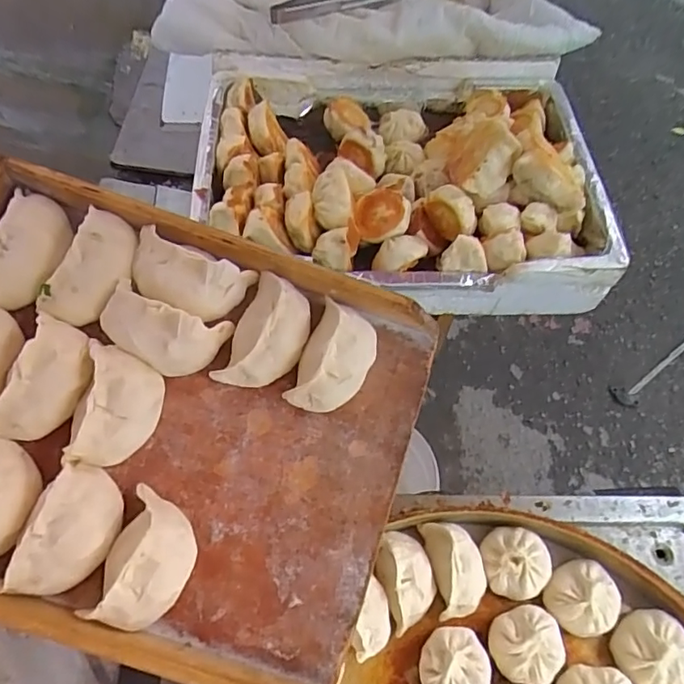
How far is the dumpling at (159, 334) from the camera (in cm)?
42.7
